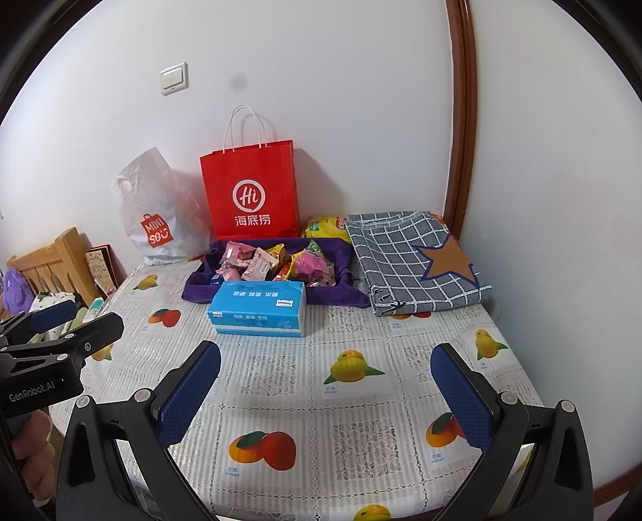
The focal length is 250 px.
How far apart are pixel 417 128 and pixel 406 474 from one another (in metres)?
0.750

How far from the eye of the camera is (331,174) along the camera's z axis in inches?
25.52

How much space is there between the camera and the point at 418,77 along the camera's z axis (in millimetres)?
479

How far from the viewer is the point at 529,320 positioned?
39.8cm

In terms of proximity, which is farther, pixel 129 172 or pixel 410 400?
pixel 129 172

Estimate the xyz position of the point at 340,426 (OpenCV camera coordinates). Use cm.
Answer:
(1.8, 19.1, 26.6)

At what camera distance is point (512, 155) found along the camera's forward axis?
0.395m

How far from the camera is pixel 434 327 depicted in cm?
39.9

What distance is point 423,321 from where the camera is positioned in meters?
0.413

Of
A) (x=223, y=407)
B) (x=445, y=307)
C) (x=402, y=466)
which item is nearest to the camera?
(x=402, y=466)

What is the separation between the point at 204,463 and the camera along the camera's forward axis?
0.209 m

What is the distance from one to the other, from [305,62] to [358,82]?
14.8 cm

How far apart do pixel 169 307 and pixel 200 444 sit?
1.047 ft

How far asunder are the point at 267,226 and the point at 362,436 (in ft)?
1.687

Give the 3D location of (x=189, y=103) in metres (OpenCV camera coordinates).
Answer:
(-0.376, -0.469, 0.486)

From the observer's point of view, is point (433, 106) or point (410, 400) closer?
point (410, 400)

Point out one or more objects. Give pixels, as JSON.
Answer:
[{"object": "purple plush", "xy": [16, 291]}, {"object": "wooden headboard", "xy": [52, 261]}]

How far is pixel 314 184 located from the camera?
0.662m
